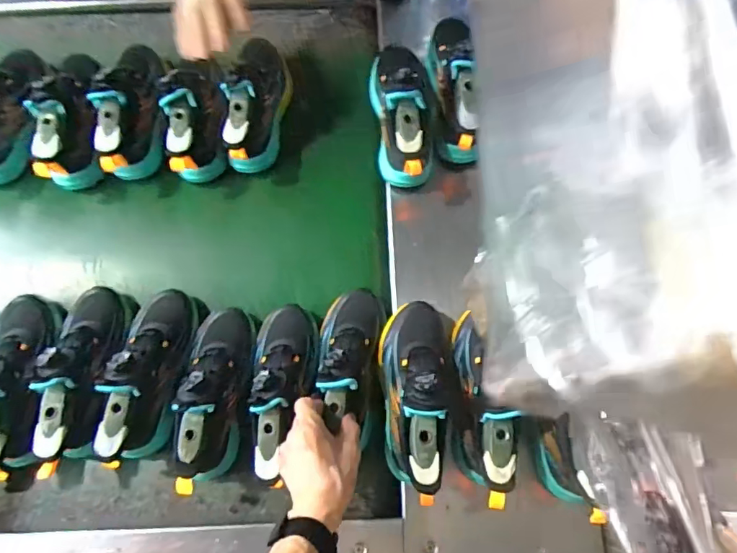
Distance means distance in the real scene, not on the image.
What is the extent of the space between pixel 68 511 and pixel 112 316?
0.844ft

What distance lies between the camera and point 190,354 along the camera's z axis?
26.59 inches

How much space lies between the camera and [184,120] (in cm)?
70.9

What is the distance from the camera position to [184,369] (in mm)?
663

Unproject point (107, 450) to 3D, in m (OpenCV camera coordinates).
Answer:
(-0.304, 0.202, 0.591)

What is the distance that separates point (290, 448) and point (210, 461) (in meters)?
0.139

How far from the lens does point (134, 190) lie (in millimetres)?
809

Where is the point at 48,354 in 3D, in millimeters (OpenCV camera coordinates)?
(-377, 92, 599)

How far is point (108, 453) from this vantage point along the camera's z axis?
1.940 feet

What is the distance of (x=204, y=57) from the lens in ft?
2.167

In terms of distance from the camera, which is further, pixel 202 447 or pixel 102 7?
pixel 102 7

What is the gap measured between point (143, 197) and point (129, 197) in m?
0.026

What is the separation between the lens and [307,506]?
1.675ft

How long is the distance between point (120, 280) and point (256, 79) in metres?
0.356

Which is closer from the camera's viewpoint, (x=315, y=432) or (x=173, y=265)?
(x=315, y=432)

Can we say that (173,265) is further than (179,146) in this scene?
Yes

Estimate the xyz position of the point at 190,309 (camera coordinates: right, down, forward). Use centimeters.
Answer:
(-24.7, 4.5, 70.4)

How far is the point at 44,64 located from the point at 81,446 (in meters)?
0.641

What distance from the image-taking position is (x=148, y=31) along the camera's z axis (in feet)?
2.966

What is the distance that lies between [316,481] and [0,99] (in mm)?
740

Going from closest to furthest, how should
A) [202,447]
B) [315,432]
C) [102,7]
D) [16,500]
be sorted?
[315,432] → [202,447] → [16,500] → [102,7]

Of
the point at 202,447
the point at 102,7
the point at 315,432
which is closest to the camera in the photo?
the point at 315,432

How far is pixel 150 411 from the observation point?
2.062 feet
